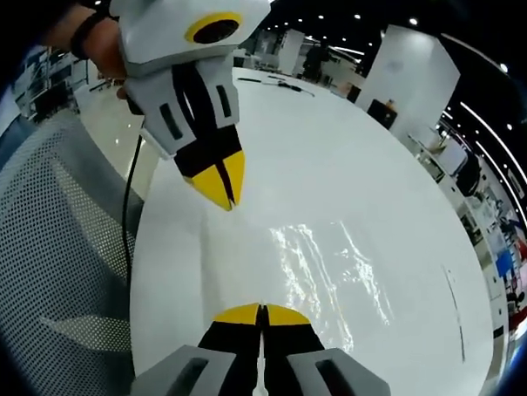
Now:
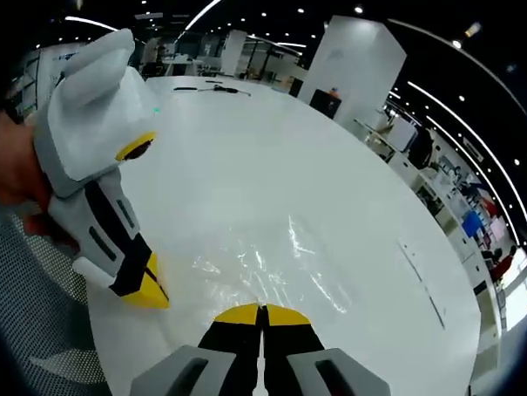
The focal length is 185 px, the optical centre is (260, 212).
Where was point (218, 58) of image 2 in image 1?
[275, 56]
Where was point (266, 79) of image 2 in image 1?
[322, 83]
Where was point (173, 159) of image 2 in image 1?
[242, 145]
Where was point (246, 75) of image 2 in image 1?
[304, 76]
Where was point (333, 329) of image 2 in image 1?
[376, 340]
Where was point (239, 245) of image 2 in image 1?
[306, 242]
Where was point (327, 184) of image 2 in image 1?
[386, 196]
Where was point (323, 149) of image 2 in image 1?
[382, 161]
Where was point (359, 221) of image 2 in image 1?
[411, 239]
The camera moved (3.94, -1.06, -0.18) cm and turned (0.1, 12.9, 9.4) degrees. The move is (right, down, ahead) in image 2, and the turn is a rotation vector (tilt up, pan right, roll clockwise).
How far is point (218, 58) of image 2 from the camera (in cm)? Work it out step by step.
Match in image 1: (275, 56)
Lens distortion: too large to triangulate
Depth by eye ≈ 325.1 cm
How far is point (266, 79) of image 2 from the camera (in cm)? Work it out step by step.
Match in image 1: (322, 83)
Lens distortion: too large to triangulate
Depth by eye ≈ 396.3 cm
